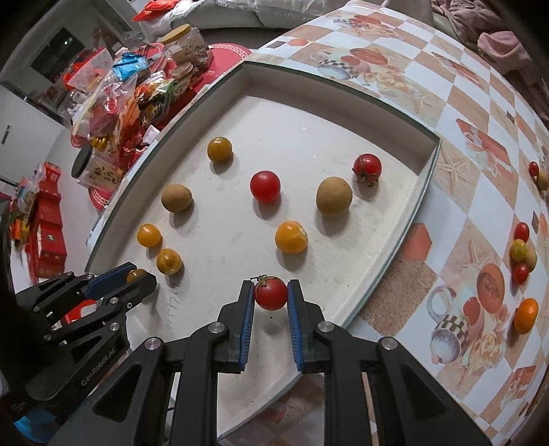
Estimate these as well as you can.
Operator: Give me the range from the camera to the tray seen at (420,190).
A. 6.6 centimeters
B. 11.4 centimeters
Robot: B
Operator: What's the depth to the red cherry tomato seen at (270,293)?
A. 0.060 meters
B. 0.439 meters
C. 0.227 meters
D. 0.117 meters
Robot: D
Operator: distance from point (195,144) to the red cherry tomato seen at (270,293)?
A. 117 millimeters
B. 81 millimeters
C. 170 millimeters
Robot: C
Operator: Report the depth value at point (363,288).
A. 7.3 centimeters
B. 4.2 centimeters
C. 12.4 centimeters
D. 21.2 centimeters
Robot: C
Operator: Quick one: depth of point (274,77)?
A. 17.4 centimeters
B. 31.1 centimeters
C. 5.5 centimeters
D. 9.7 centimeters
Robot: A
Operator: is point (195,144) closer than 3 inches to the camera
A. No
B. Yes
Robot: A
